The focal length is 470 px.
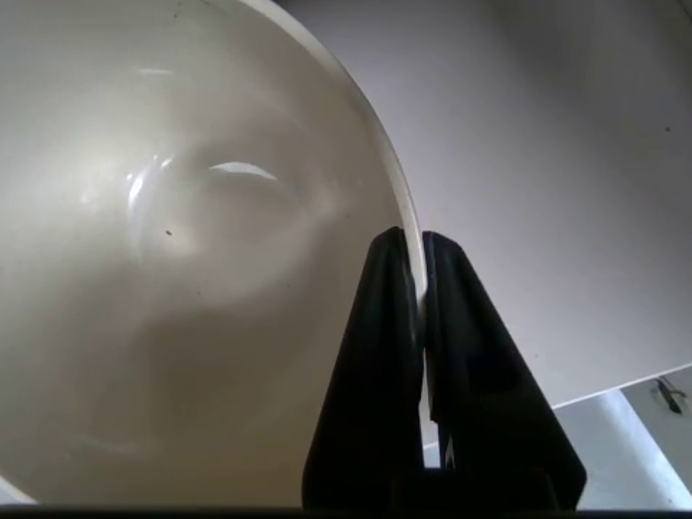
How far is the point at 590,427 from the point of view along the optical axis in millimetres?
491

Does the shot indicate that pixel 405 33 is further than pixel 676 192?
Yes

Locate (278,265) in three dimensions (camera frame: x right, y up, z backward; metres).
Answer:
(-0.022, -0.002, -0.163)

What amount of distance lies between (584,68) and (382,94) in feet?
0.28

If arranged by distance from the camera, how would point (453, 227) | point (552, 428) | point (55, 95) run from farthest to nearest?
point (453, 227) > point (55, 95) > point (552, 428)

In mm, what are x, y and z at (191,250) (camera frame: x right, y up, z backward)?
(-54, 3, -169)

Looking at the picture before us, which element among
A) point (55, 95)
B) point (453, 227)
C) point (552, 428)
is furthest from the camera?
point (453, 227)

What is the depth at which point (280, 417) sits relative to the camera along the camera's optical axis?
15.1cm

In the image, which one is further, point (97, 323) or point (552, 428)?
point (97, 323)

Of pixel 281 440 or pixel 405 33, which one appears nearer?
pixel 281 440

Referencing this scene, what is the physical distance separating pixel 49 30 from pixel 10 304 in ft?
0.27

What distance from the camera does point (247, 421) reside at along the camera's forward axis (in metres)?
0.15

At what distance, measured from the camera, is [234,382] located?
162 mm

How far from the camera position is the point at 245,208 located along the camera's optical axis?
16.5 centimetres

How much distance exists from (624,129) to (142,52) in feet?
0.56

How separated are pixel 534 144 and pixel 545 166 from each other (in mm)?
11

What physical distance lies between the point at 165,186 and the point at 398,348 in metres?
0.12

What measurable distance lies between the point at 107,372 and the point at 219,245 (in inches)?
2.15

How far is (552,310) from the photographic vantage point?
6.69 inches

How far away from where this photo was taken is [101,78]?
0.14m

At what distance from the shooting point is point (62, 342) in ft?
0.51

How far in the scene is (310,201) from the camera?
15.4 centimetres

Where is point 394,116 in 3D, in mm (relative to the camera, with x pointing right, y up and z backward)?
(22, 65, -209)
